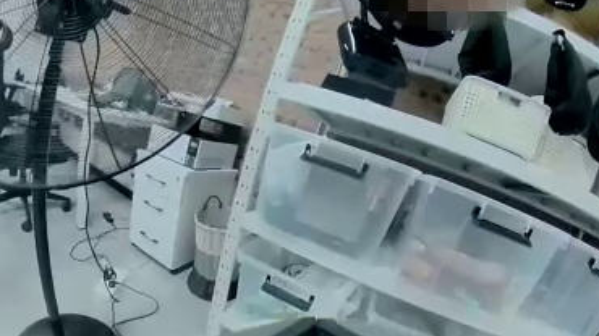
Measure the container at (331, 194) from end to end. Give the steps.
Real size ≈ 36.8 cm
Endpoints: (263, 171), (392, 216)
Size in the image = √((392 - 263)² + (216 - 171)²) = 137 px
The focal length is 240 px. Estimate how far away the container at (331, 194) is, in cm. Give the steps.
Depth = focal length · real size / size in the image = 240 · 36.8 / 137 = 64.5 cm
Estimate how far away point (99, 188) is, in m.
1.730
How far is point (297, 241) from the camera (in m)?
0.703
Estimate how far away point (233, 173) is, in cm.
138.1
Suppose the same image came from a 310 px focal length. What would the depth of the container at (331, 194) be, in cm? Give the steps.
Depth = focal length · real size / size in the image = 310 · 36.8 / 137 = 83.3 cm
